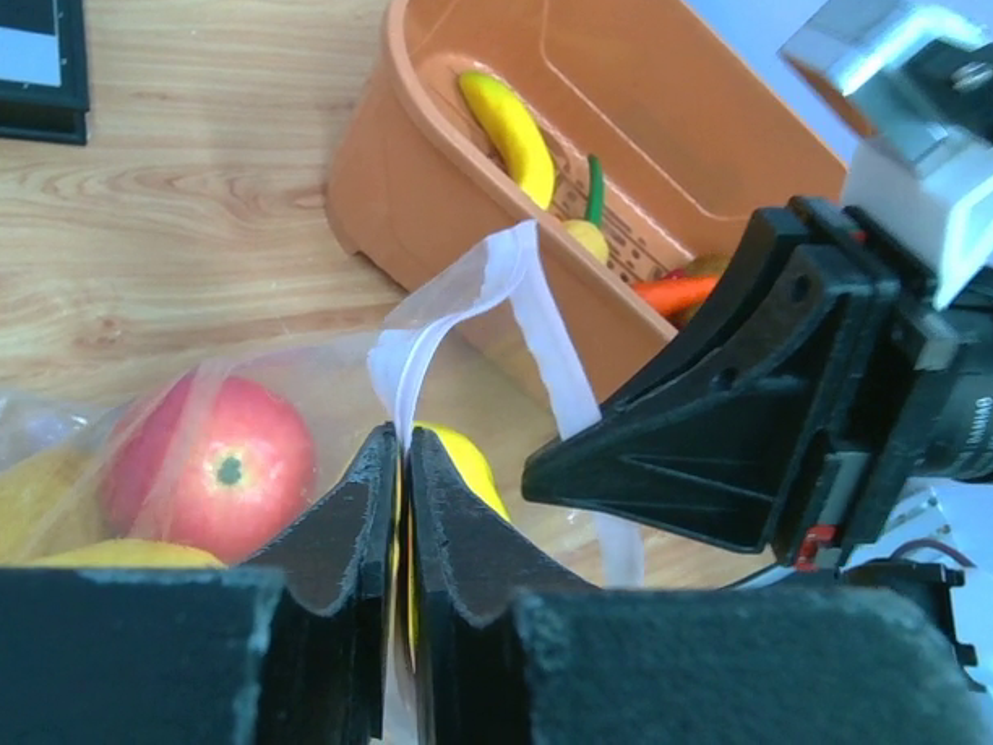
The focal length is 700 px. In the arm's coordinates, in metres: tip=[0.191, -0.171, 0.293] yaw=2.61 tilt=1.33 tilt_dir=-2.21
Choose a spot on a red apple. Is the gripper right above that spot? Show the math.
Red apple: pixel (208, 494)
Going straight down, the gripper lands at: (184, 582)
Offset right in the picture: about -0.022 m, after correcting for the viewing angle (in raw pixels, the point is right of the landing spot)
Offset up in the picture: about 0.008 m
Picture right, in the arm's axes = (cos(yaw), sin(yaw)) = (cos(2.61), sin(2.61)) = (-0.862, 0.507)
Picture up, in the arm's axes = (-sin(yaw), cos(yaw)) = (-0.507, -0.862)
Move = offset right * picture right + offset up * picture up = -0.022 * (-0.862, 0.507) + 0.008 * (-0.507, -0.862) = (0.015, -0.018) m
New position = tip + move = (0.191, -0.171) + (0.015, -0.018) = (0.206, -0.189) m
Length of the move = sqrt(0.015^2 + (-0.018)^2) = 0.023 m
Lined up (within 0.02 m)? 0.023 >= 0.02, so no
